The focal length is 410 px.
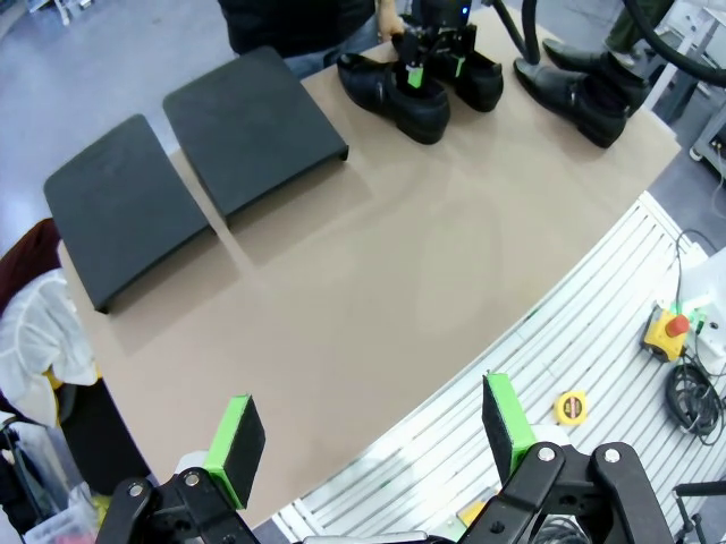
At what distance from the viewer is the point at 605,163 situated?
0.685 m

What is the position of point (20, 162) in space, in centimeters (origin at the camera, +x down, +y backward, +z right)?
(-71.0, -181.2, -209.2)

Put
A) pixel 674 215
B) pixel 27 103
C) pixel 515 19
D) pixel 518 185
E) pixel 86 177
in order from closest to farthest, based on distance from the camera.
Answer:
pixel 86 177 → pixel 518 185 → pixel 515 19 → pixel 674 215 → pixel 27 103

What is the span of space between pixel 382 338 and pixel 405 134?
36.1 centimetres

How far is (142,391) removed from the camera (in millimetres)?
522

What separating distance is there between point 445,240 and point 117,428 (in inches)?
40.65

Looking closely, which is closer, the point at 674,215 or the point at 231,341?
the point at 231,341

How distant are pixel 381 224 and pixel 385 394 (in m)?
0.253

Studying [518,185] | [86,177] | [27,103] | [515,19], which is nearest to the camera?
[86,177]

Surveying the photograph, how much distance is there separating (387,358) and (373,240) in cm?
17.7

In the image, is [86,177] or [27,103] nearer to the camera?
[86,177]

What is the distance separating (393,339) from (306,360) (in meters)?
0.121

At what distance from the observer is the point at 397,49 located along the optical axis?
749 mm

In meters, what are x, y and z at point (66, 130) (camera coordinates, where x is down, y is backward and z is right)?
(-0.880, -1.884, -1.768)

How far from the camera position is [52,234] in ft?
2.565

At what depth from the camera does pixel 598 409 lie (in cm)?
64.7

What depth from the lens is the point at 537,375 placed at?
67.4 centimetres

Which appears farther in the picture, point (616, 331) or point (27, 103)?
point (27, 103)

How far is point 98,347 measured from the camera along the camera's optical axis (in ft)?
1.785

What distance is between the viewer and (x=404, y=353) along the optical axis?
0.552 m

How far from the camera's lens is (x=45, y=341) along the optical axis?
883 millimetres

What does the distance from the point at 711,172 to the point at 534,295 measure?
2367 mm

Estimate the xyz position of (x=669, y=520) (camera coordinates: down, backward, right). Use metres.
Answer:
(0.484, -0.552, 0.611)
